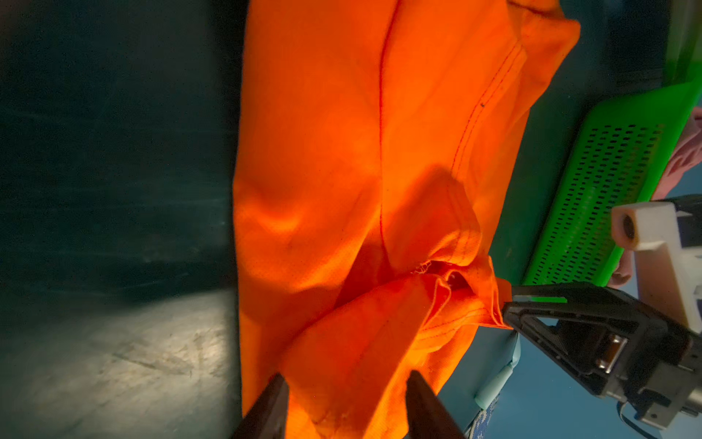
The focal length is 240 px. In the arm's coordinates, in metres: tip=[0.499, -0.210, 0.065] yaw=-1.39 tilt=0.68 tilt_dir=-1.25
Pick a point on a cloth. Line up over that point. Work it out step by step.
Cloth: at (388, 92)
Where the gripper would land: (324, 353)
Gap right in the image: about 0.049 m
Gap up in the image: about 0.097 m
Image right, in the arm's axes = (cos(yaw), sin(yaw)) = (cos(-1.39), sin(-1.39)) = (0.180, -0.984)
Image up, in the arm's axes = (-sin(yaw), cos(yaw)) = (0.984, 0.180)
Move = gap right * image right + gap up * image up = 0.049 * (0.180, -0.984) + 0.097 * (0.984, 0.180) = (0.104, -0.031) m
Goal = tip + move = (0.499, -0.210) + (0.104, -0.031) = (0.603, -0.241) m
Length of the move = sqrt(0.104^2 + (-0.031)^2) = 0.109 m
Already lined up (within 0.02 m)? 0.109 >= 0.02, so no
